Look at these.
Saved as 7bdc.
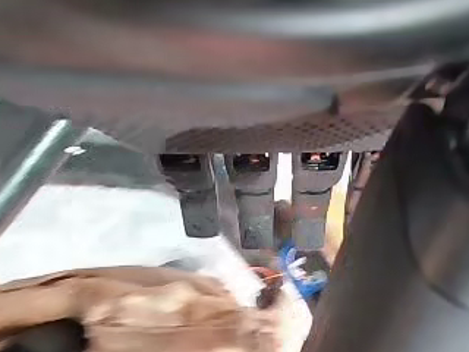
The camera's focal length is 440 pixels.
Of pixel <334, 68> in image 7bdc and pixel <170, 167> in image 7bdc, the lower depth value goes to pixel <334, 68> in image 7bdc.
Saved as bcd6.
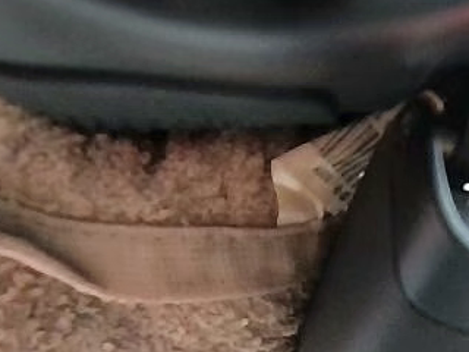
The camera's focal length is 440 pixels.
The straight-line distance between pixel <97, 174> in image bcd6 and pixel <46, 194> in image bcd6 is 1.0 cm.
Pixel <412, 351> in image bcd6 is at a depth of 5.9 cm.
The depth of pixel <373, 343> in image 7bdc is 6.1 cm.
